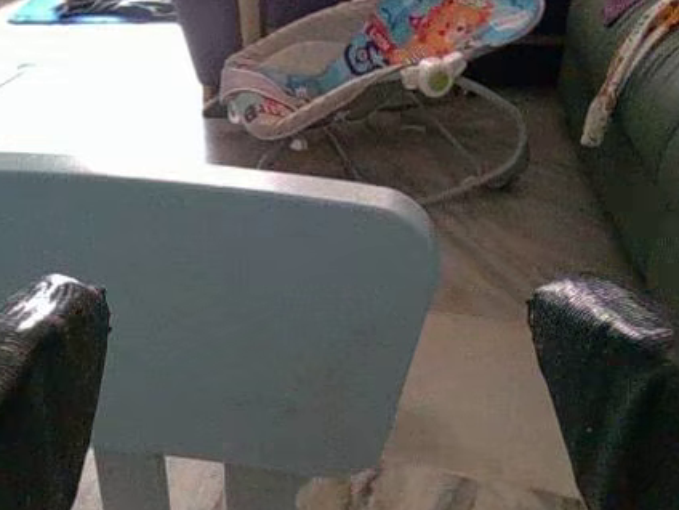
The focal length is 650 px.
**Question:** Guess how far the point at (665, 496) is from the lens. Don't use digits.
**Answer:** eight centimetres

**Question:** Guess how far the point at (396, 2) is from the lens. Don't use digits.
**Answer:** one hundred forty-seven centimetres

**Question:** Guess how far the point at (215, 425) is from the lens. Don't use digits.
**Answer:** thirty-eight centimetres

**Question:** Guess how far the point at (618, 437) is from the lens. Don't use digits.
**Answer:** eight centimetres

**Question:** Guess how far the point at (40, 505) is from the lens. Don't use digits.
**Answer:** seven centimetres

